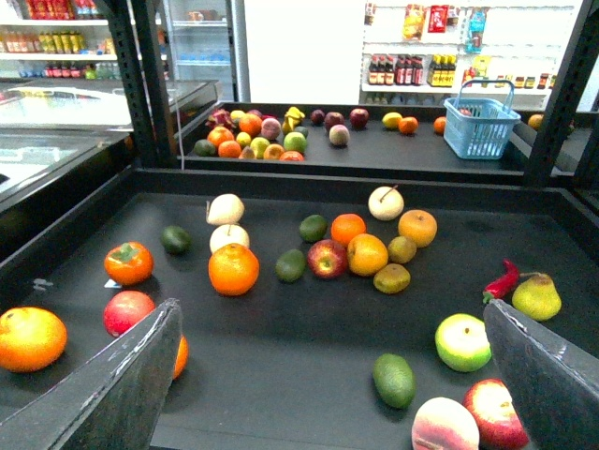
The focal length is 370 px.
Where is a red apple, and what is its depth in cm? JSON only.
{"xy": [327, 258], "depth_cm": 75.8}
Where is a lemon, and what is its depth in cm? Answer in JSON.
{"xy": [367, 254], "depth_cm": 75.3}
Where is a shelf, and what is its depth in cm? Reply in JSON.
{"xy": [282, 376], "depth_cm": 58.0}
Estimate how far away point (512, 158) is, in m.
1.259
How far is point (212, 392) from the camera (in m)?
0.558
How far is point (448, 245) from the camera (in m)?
0.876
